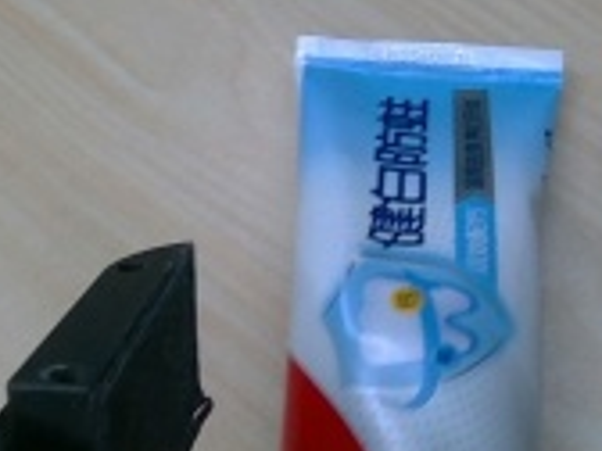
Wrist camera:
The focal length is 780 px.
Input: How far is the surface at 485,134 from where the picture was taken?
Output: Approximately 15.5 centimeters.
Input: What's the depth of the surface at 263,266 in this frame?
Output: Approximately 16.5 centimeters.
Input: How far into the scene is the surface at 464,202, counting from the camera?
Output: Approximately 14.3 centimeters.
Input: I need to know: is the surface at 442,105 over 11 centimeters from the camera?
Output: Yes.
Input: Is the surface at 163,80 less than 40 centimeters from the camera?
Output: Yes.
